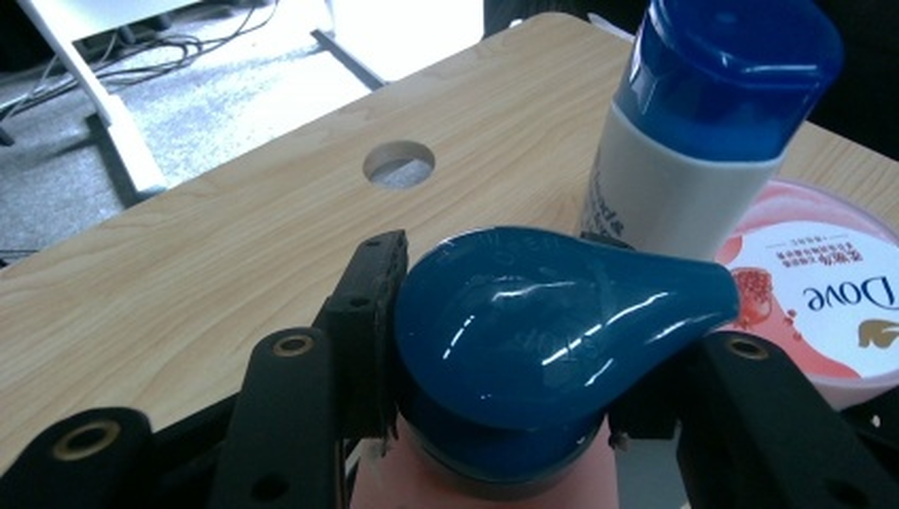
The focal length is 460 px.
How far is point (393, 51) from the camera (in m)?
1.54
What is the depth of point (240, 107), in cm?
139.1
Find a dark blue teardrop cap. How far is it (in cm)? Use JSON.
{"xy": [552, 327], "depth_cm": 6.9}
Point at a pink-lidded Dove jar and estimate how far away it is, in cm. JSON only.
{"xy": [823, 295], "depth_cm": 16.1}
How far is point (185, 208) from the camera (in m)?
0.30
